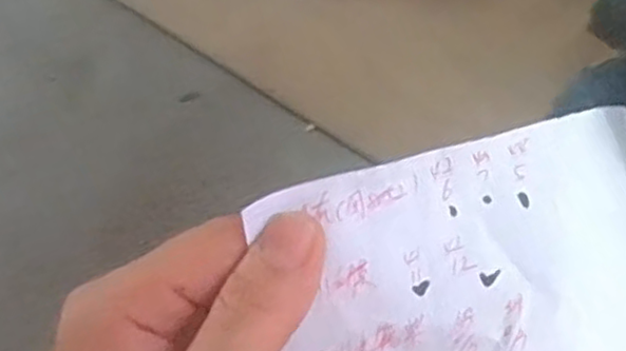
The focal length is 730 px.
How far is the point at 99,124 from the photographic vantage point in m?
0.816

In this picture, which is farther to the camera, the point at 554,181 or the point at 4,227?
the point at 4,227

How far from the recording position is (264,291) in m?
0.168

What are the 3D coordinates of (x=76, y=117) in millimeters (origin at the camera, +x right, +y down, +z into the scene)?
(-259, -64, 824)

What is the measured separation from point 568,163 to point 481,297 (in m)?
0.042

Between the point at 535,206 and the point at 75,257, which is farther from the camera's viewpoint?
the point at 75,257

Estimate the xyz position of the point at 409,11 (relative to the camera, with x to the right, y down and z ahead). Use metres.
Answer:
(0.118, -0.199, 0.882)

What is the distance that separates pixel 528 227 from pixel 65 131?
2.327ft

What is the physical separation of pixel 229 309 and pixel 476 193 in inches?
2.75

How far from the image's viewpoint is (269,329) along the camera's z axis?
0.550 feet

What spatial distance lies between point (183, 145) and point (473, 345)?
640 mm

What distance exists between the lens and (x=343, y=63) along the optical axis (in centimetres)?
85.3

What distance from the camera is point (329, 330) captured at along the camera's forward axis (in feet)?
0.628

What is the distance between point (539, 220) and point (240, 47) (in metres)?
0.716

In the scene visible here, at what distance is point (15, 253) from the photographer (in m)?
0.770

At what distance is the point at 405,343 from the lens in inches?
7.61

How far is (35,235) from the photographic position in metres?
0.771

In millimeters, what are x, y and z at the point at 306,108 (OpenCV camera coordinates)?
(-5, -76, 833)

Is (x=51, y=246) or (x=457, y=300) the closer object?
(x=457, y=300)

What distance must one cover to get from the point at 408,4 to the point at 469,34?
0.082m

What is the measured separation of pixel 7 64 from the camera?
35.14 inches
